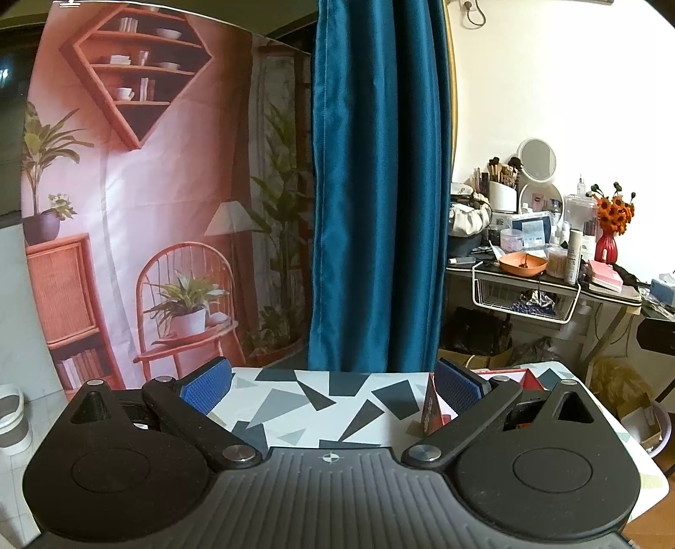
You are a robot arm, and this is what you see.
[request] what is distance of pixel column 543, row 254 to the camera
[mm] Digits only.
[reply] 842
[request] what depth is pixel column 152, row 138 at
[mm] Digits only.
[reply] 790
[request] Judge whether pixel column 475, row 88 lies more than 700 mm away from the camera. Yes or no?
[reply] Yes
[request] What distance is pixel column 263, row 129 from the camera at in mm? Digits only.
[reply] 1135
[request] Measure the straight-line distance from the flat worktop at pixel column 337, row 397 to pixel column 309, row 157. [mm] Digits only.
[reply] 1102
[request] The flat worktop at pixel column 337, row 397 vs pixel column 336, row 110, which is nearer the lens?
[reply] pixel column 336, row 110
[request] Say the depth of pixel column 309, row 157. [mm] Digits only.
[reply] 1383
